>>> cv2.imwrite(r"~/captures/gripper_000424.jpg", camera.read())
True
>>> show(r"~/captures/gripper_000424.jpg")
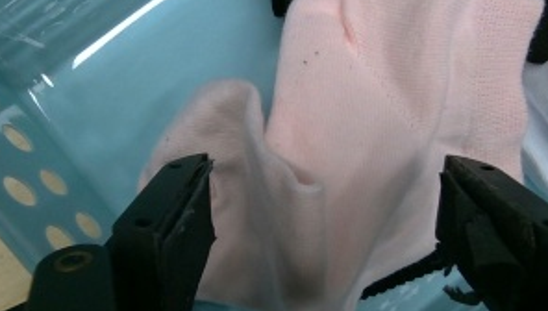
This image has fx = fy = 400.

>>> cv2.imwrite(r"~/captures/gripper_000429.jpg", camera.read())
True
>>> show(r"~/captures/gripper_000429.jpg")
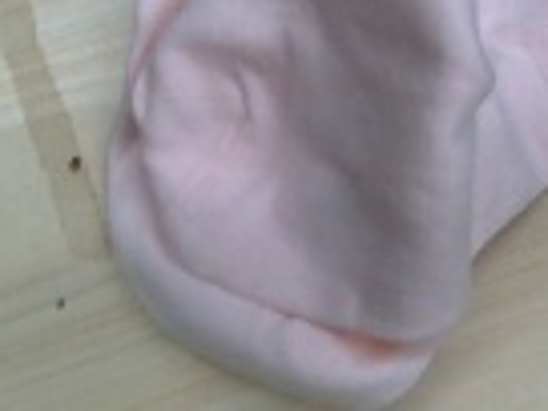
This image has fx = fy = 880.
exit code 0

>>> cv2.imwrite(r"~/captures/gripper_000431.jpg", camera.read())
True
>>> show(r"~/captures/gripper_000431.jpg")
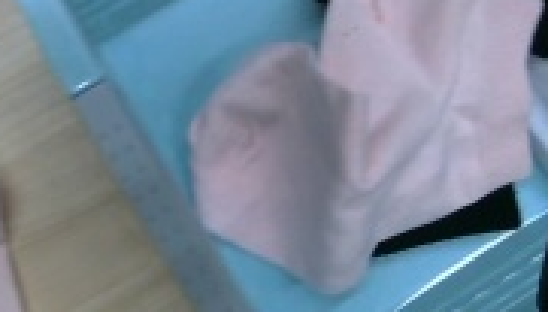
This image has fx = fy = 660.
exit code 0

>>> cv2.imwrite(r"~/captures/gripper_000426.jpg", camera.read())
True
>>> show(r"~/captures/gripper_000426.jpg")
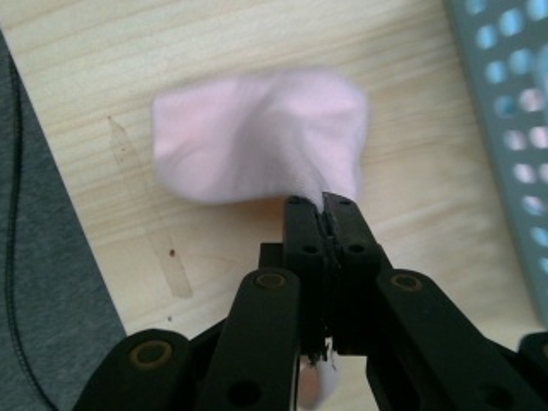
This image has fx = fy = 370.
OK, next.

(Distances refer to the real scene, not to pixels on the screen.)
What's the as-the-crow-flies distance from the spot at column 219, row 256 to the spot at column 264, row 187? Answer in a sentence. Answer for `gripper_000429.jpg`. I'd say 0.7 inches.
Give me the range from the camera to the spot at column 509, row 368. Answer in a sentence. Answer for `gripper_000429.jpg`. It's 7.8 inches away.
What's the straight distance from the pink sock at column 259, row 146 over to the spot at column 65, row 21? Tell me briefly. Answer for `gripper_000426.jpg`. About 4.1 inches, straight-line.
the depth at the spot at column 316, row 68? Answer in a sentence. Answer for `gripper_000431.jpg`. It's 8.0 inches away.
